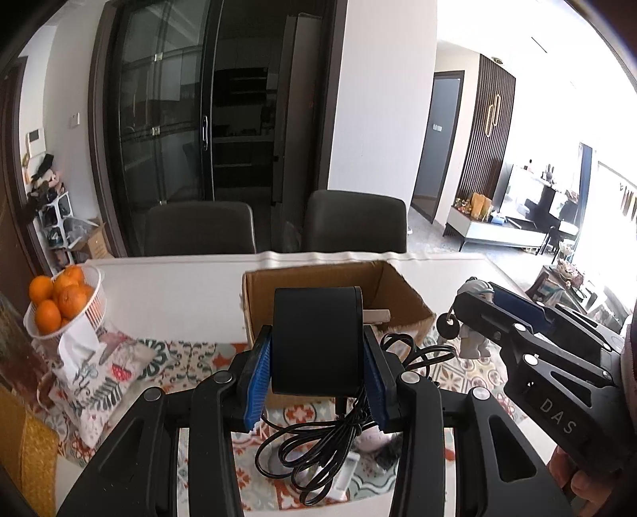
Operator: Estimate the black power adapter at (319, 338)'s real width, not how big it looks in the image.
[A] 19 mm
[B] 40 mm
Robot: B
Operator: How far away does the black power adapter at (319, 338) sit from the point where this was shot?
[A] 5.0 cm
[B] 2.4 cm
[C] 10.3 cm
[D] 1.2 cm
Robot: C
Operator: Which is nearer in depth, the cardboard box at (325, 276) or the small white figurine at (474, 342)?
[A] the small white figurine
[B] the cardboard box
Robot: A
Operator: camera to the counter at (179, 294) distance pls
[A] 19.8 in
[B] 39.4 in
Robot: A
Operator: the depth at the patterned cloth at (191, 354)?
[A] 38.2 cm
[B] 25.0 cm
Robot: A
